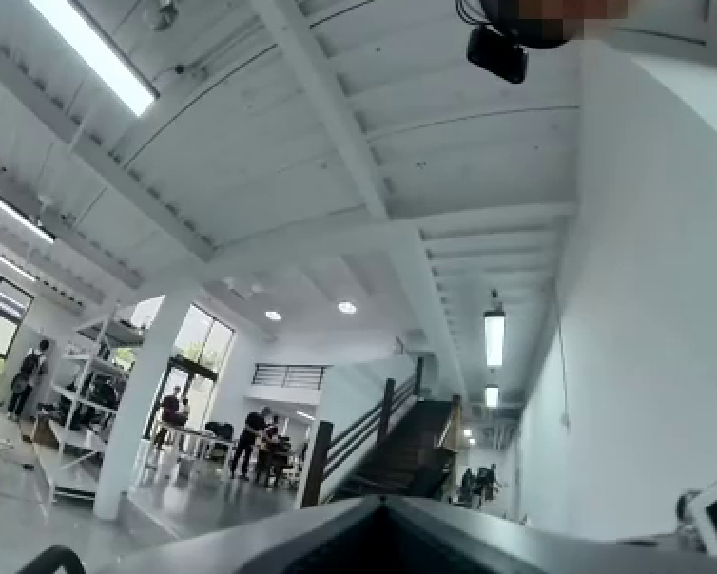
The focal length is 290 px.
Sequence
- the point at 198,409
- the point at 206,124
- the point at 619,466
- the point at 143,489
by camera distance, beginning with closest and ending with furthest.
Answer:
the point at 619,466 → the point at 206,124 → the point at 143,489 → the point at 198,409

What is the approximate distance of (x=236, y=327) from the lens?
207.70 inches

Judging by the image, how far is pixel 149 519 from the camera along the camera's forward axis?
1.50 m

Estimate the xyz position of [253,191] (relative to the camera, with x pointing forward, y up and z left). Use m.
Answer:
(2.268, 0.779, 0.823)

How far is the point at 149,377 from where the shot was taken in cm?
241.1

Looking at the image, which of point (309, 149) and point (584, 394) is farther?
point (309, 149)

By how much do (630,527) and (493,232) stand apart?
2018 mm

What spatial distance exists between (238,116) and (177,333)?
213.5 cm

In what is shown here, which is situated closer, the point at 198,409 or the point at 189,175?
the point at 189,175

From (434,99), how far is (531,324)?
2508 mm

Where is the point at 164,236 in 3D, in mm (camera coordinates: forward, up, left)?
(2863, 615, 2059)

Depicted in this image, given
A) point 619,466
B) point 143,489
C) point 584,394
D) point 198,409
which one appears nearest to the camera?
point 619,466

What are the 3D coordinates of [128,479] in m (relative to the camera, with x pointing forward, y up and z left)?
(1.913, -1.647, 2.240)

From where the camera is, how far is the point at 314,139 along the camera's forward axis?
1818 millimetres

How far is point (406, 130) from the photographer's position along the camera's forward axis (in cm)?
164.8

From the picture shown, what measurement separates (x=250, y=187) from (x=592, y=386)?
269.6 centimetres

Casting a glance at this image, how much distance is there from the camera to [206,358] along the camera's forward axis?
488.2 centimetres

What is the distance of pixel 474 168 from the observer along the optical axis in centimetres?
172.0

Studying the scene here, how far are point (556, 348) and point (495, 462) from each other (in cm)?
282.3

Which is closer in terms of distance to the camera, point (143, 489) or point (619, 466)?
point (619, 466)

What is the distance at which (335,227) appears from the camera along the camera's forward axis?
218.4 cm

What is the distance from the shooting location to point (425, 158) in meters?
1.77

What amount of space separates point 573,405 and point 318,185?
2.37 meters
